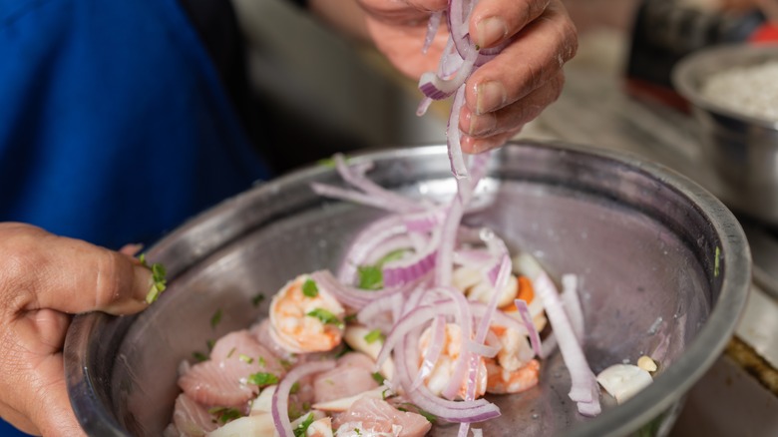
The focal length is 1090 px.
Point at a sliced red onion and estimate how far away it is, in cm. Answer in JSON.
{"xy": [569, 347], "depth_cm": 47.3}
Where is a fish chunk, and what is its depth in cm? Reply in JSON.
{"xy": [230, 371], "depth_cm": 47.6}
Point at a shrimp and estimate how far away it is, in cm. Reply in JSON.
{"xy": [305, 317], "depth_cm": 48.0}
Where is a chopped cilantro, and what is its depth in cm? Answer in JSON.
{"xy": [155, 279], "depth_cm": 46.8}
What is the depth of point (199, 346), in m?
0.500
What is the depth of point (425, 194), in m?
0.542
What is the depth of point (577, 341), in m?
0.476
